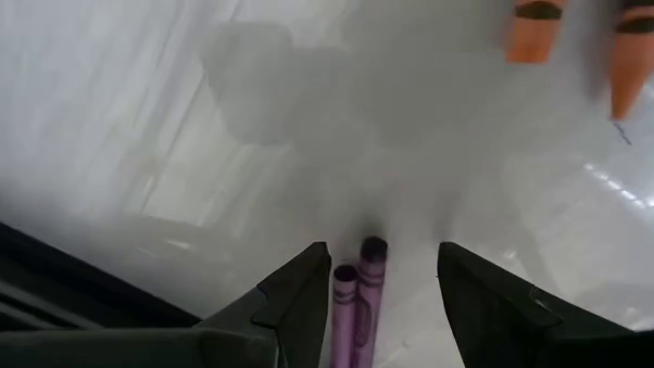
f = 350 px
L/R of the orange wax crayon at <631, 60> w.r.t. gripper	right
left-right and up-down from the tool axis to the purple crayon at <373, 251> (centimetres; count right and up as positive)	(-0.4, 0.5)
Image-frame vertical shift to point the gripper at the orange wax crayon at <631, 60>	up
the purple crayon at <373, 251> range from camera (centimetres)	10.3
